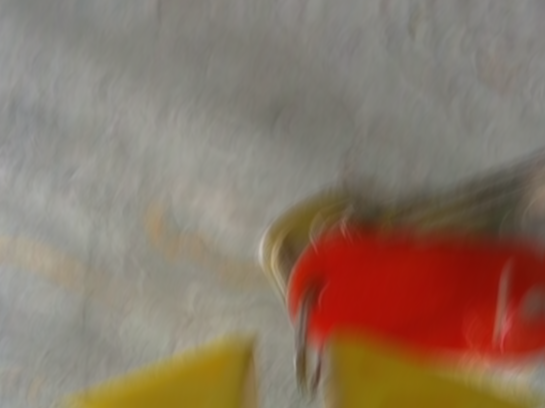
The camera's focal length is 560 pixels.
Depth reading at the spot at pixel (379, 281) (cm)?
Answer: 10.0 cm
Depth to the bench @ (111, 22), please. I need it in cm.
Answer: 10.1 cm
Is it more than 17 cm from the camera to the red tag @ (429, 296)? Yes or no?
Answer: no
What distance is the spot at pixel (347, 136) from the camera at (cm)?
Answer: 9.8 cm
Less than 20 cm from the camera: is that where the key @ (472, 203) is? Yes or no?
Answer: yes
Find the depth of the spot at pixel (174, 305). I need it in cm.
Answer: 11.5 cm
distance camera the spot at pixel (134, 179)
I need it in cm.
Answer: 10.9 cm
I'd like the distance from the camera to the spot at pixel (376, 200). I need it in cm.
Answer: 10.0 cm
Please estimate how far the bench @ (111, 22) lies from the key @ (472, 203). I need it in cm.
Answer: 7.2 cm
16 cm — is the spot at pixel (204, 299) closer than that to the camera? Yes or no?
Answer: yes
